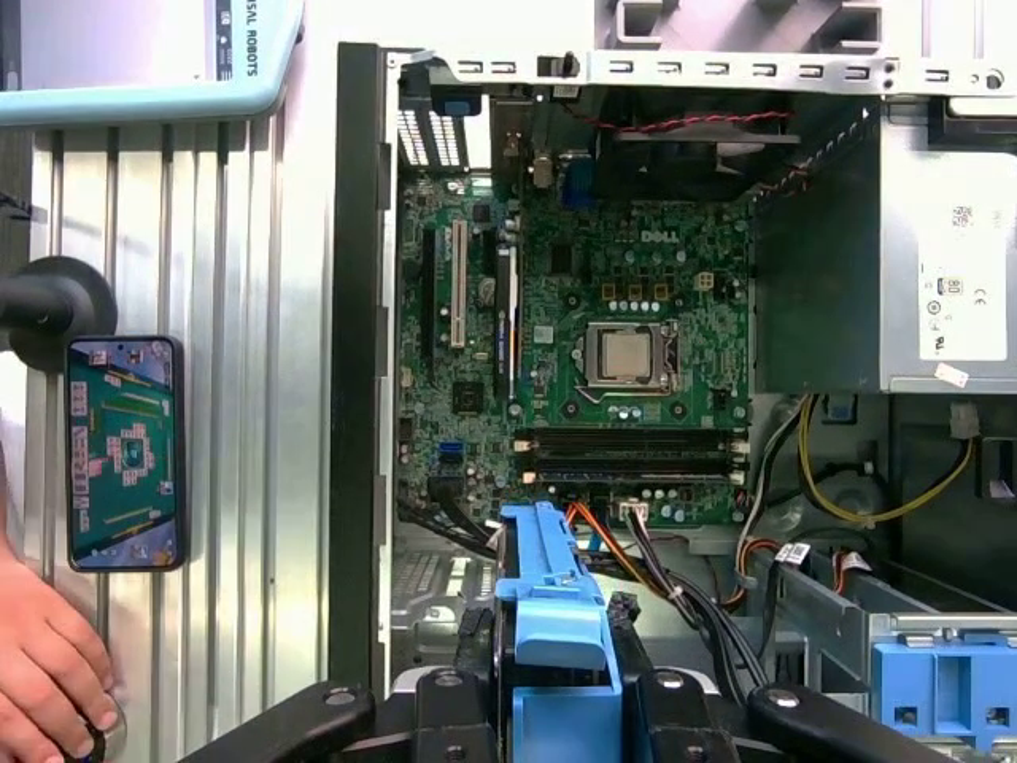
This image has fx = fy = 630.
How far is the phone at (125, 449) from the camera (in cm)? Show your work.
Physical size: about 16.3 cm
Opposite edges: (123, 338), (128, 570)
Size in the image = sqrt((128 - 123)^2 + (570 - 338)^2) = 232 px
Depth = focal length * physical size / size in the image = 630 * 16.3 / 232 = 44.3 cm
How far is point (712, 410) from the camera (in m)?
0.439
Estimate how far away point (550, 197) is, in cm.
43.9
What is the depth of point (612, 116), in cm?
30.9
